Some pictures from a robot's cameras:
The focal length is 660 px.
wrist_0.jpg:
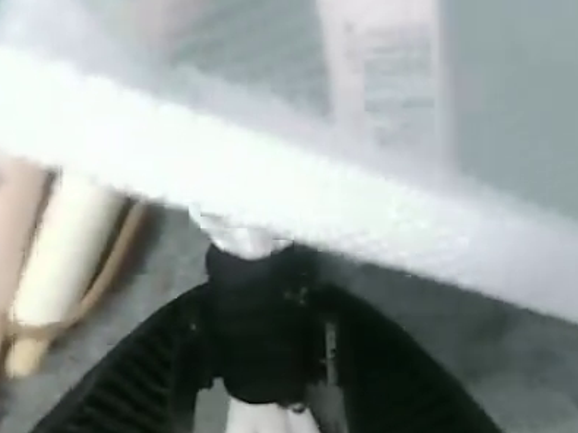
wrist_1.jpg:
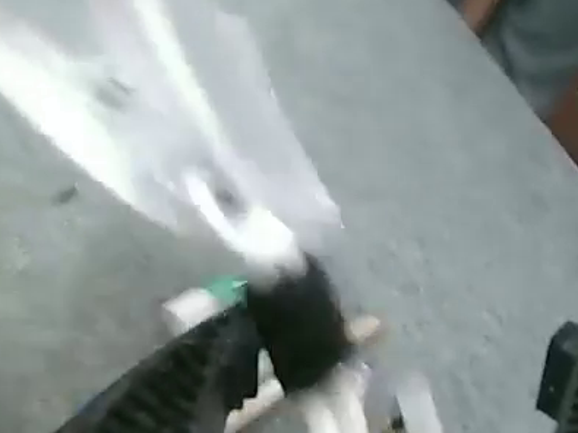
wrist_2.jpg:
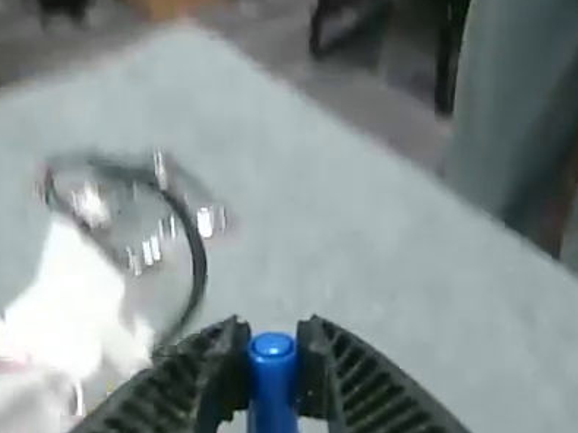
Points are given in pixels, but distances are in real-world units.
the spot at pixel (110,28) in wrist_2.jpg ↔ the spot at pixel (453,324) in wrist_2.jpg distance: 184.4cm
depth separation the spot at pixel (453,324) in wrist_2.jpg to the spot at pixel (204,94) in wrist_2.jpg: 16.8cm
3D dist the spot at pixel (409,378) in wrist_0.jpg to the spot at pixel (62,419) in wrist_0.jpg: 5.1cm
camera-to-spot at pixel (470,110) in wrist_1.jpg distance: 49.3cm
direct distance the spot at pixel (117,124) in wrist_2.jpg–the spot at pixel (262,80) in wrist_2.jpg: 15.1cm
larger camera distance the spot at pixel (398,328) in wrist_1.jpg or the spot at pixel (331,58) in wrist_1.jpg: the spot at pixel (331,58) in wrist_1.jpg
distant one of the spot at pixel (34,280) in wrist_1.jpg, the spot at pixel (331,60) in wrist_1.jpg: the spot at pixel (331,60) in wrist_1.jpg
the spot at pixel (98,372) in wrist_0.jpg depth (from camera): 10.3cm
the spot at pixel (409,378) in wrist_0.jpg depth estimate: 10.4cm
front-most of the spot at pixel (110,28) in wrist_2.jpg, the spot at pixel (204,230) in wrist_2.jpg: the spot at pixel (204,230) in wrist_2.jpg
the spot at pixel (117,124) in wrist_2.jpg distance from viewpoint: 61.6cm
